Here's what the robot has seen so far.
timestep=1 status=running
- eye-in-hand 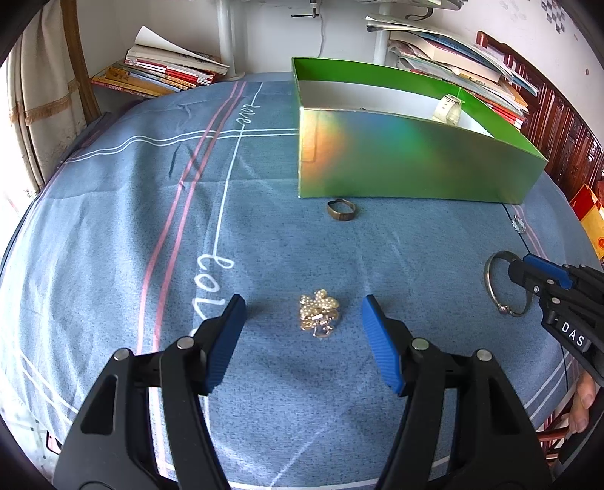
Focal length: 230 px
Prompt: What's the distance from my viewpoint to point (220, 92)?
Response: About 32.5cm

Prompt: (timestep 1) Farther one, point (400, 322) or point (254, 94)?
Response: Point (254, 94)

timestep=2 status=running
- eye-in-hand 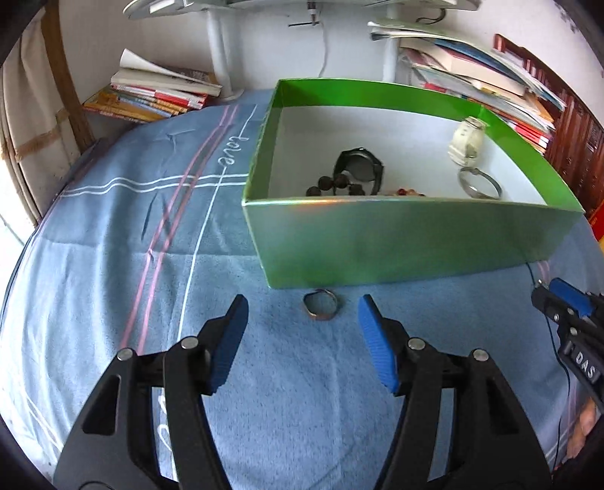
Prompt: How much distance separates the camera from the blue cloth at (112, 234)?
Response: About 17.5cm

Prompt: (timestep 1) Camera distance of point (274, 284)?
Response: About 13.4cm

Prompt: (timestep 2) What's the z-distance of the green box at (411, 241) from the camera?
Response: About 10.4cm

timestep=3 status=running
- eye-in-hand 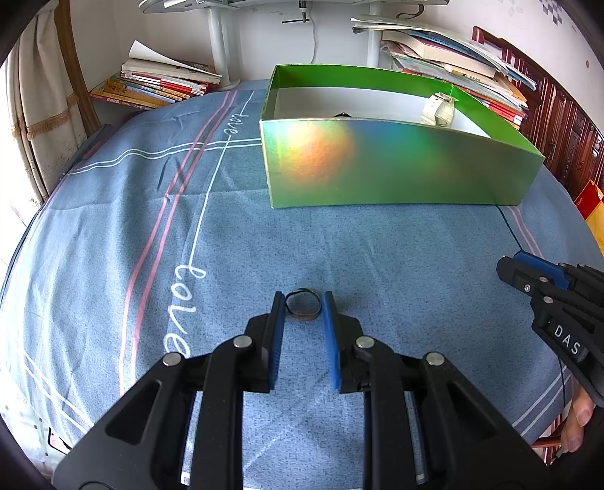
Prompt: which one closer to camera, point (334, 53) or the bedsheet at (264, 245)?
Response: The bedsheet at (264, 245)

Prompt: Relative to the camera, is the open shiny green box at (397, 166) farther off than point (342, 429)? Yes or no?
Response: Yes

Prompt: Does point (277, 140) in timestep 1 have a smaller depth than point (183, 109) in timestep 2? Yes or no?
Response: Yes

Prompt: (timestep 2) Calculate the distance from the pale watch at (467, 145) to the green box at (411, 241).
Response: About 18.6cm

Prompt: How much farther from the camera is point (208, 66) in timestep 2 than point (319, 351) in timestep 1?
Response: 27.2cm

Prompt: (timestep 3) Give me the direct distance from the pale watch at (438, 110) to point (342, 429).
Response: About 33.4cm

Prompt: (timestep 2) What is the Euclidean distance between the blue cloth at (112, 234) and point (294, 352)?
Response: About 20.3cm

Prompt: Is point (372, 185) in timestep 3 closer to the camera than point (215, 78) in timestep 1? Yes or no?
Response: Yes

